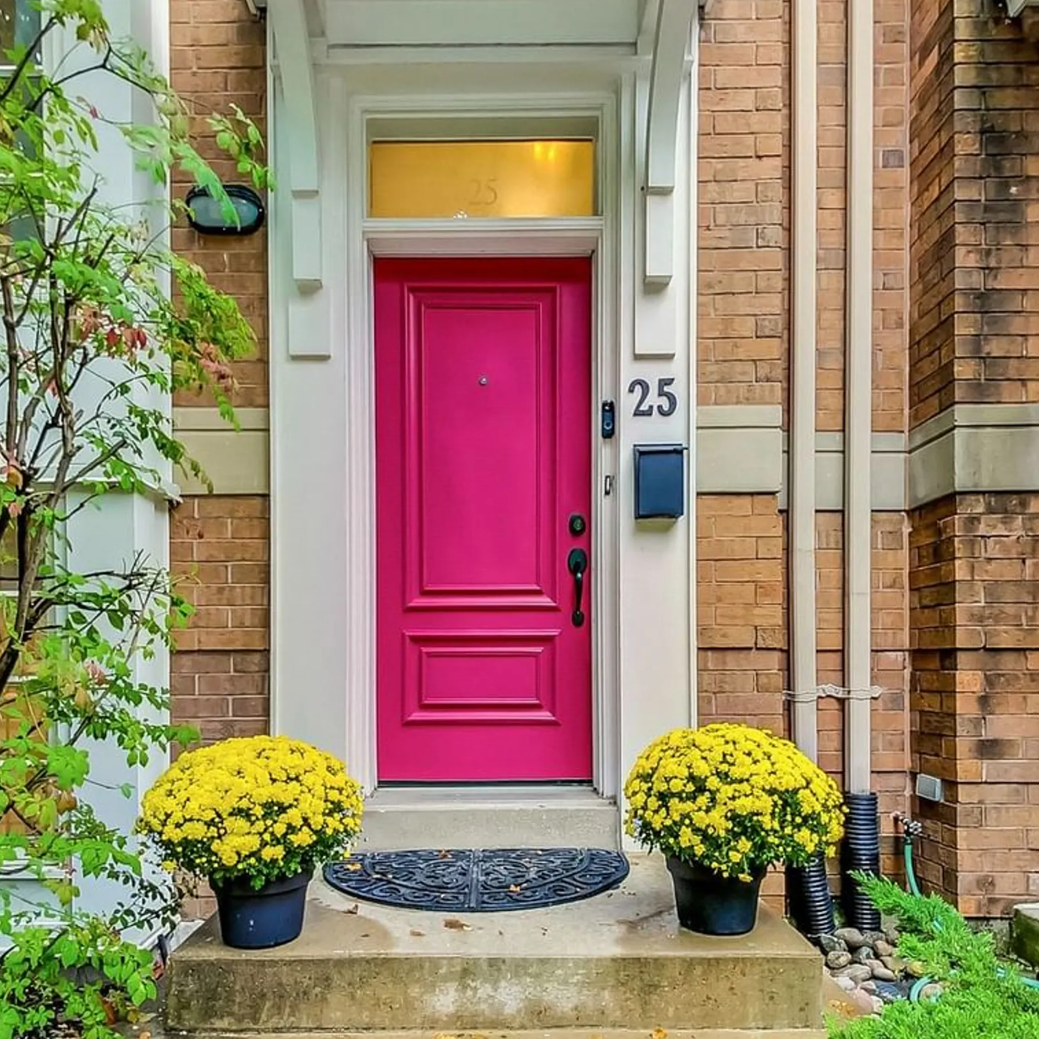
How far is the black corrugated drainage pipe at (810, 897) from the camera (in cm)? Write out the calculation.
Opposite edges: (806, 863), (822, 947)
Physical size ≈ 29.1 cm
Size in the image = √((822 − 806)² + (947 − 863)²) = 86 px
Focal length ≈ 920 px
Depth = focal length × physical size ÷ size in the image = 920 × 29.1 ÷ 86 = 311.3 cm
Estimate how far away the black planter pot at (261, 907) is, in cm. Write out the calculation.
Opposite edges: (213, 888), (308, 888)
Physical size ≈ 25.0 cm
Size in the image = 308 − 213 = 95 px
Depth = focal length × physical size ÷ size in the image = 920 × 25.0 ÷ 95 = 242.1 cm
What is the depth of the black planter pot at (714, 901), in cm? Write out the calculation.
Opposite edges: (669, 873), (764, 874)
Physical size ≈ 25.6 cm
Size in the image = √((764 − 669)² + (874 − 873)²) = 95 px
Depth = focal length × physical size ÷ size in the image = 920 × 25.6 ÷ 95 = 247.9 cm
